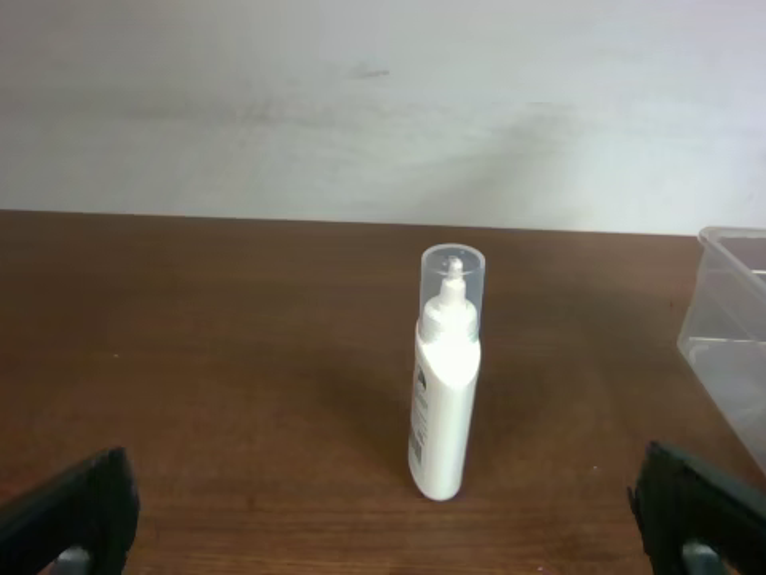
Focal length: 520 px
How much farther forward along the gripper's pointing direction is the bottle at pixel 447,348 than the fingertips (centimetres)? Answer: about 13.7 centimeters
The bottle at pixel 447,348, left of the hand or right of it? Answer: right
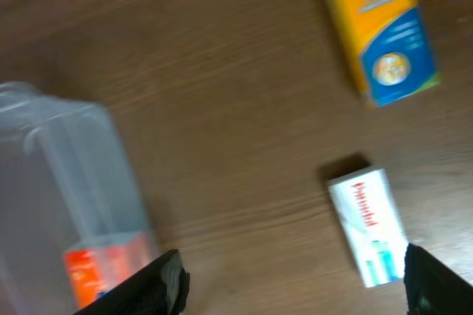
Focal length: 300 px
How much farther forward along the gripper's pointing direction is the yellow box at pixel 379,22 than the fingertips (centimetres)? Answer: about 20.6 centimeters
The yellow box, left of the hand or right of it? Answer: right
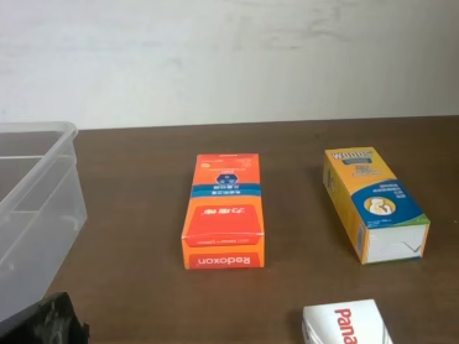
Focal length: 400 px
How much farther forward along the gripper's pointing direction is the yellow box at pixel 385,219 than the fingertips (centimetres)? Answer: about 21.9 centimeters
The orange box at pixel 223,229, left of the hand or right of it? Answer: left
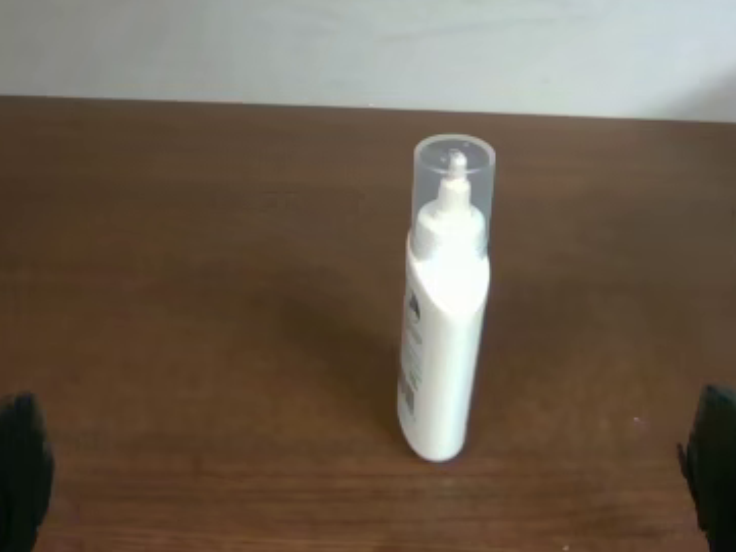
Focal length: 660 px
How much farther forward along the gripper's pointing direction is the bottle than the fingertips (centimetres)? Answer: about 13.8 centimeters
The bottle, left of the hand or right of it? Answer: right
